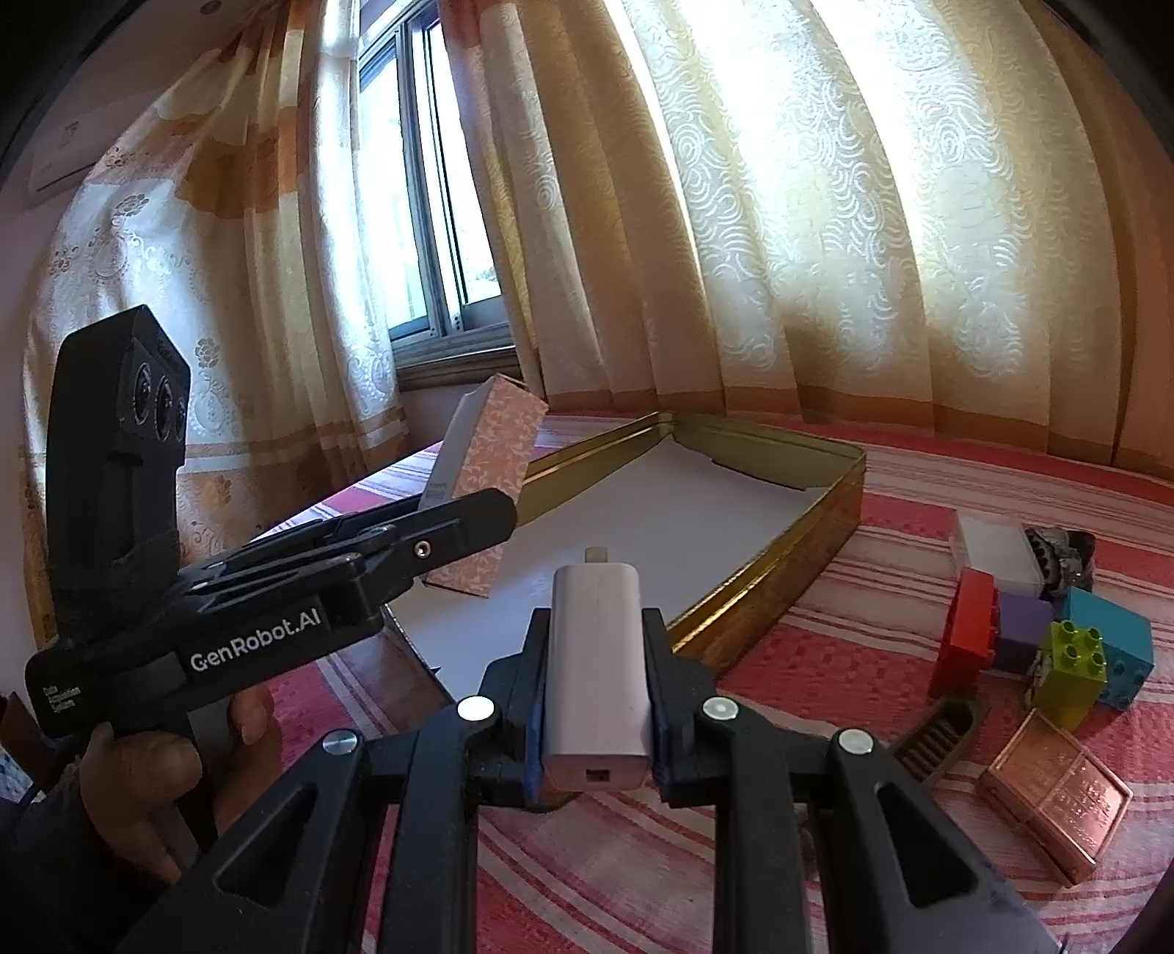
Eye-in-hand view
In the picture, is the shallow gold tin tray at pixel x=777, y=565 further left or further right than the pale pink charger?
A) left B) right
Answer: B) right
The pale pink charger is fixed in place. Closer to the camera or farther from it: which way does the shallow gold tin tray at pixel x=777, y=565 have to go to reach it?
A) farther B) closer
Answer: B) closer
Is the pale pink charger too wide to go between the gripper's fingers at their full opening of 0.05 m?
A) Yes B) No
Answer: B) No
